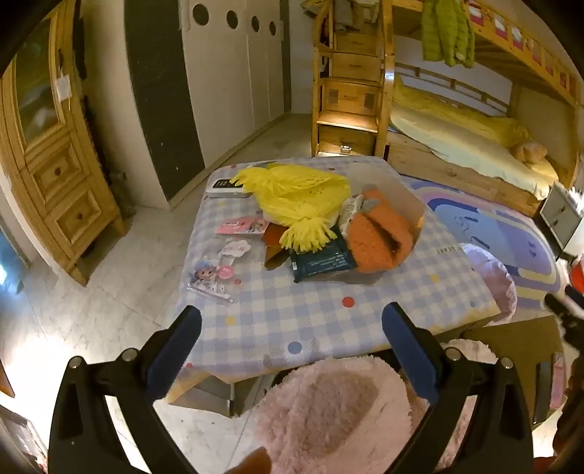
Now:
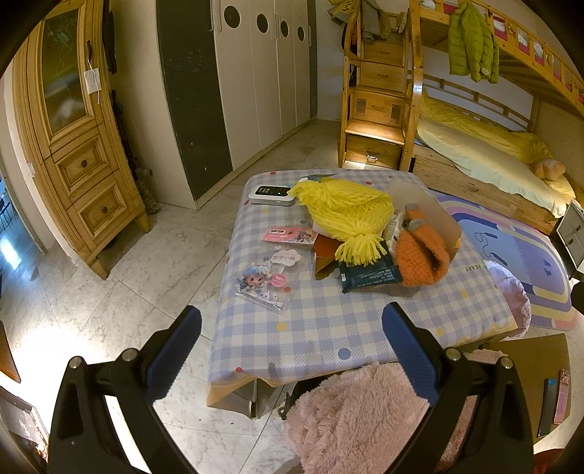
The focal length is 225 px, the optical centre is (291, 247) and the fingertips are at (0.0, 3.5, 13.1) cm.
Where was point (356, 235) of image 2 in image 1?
[301, 219]
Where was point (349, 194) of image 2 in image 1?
[295, 178]
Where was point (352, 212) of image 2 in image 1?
[300, 196]
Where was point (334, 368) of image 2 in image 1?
[284, 363]
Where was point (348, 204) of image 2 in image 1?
[297, 189]
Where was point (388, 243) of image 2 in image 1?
[341, 227]
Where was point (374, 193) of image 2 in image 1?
[324, 175]
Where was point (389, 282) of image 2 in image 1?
[342, 268]
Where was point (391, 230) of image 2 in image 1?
[347, 214]
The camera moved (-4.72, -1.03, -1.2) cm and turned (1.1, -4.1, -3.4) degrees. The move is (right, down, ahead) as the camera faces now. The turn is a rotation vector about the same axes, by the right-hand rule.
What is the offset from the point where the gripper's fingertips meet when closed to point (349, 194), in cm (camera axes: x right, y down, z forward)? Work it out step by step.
Same point in image 1: (295, 178)
Lens distortion: too large to triangulate
Depth ≈ 29.7 cm
Right of the camera ≈ 8.0 cm
Down from the camera ≈ -7.3 cm
Offset = (right, down, depth) - fingertips = (8.0, -7.3, 29.7) - (0.0, 3.5, 13.1) = (8.0, -10.8, 16.6) cm
Would closing now pinch that exact spot? no
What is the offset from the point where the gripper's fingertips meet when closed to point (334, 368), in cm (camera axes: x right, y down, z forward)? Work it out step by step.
Same point in image 1: (284, 363)
Lens distortion: too large to triangulate
Depth ≈ 22.4 cm
Right of the camera ≈ 4.8 cm
Down from the camera ≈ 13.6 cm
Offset = (right, down, depth) - fingertips = (4.8, 13.6, 22.4) - (0.0, 3.5, 13.1) = (4.8, 10.1, 9.3) cm
Would closing now pinch that exact spot? no
